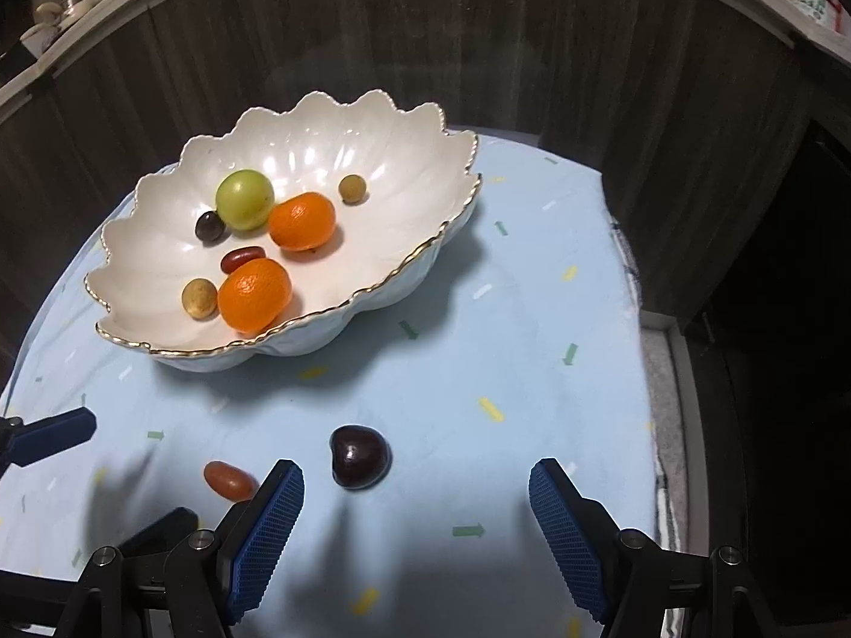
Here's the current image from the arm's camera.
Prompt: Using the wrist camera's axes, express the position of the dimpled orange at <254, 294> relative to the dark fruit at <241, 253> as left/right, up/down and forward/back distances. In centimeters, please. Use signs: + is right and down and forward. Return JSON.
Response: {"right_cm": 3.3, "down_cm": 3.9, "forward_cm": -4.3}

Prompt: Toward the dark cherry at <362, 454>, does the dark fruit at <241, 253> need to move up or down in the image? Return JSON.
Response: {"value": "down"}

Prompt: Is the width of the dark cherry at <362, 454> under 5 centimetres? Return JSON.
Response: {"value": true}

